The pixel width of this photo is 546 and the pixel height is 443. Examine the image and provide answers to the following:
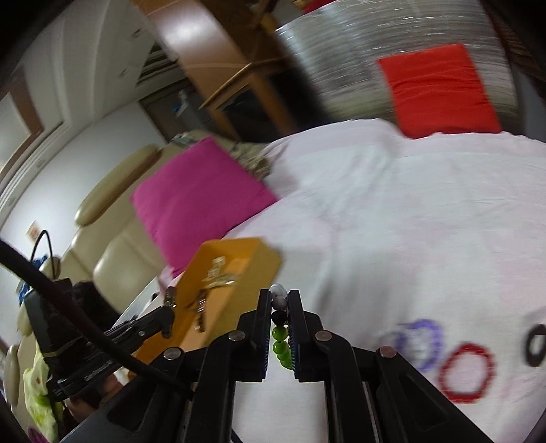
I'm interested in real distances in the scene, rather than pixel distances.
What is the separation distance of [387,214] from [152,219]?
1.993 ft

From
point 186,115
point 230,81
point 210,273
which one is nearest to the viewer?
point 210,273

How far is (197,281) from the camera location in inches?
17.13

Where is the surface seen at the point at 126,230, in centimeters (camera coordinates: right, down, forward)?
(-55.3, -3.5, 62.6)

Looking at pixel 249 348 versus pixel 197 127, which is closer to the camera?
pixel 249 348

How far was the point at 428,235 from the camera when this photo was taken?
0.768ft

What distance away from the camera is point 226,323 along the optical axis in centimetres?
26.6

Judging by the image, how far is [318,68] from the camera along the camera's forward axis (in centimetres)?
70.3

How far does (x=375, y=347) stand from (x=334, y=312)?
74 millimetres

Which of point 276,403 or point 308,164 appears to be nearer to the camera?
point 276,403

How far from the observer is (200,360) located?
0.066m

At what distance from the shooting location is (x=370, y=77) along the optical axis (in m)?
0.622

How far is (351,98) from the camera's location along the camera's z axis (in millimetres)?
762

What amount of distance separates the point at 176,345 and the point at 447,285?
46.5 centimetres

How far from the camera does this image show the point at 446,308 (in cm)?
16.0

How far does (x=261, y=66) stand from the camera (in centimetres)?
68.3

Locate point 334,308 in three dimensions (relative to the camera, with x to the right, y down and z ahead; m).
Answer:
(0.073, 0.087, 0.251)

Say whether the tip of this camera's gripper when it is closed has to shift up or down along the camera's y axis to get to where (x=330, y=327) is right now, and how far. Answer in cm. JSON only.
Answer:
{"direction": "down", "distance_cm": 7.0}

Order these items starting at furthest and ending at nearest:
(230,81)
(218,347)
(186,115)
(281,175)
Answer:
(186,115)
(230,81)
(281,175)
(218,347)

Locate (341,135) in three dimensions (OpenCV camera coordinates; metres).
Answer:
(0.190, -0.311, 0.544)

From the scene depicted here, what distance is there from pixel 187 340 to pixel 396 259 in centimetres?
38.3

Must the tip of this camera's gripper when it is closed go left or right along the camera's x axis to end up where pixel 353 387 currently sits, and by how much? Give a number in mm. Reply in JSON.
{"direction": "right", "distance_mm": 23}

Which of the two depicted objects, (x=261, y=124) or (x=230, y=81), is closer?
(x=230, y=81)

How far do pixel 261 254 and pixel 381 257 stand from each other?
0.177 metres

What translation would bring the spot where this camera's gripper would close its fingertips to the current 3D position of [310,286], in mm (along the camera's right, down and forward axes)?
(48, 31, 166)

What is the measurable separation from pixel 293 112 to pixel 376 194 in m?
0.705

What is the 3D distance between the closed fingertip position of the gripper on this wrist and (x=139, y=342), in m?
0.148
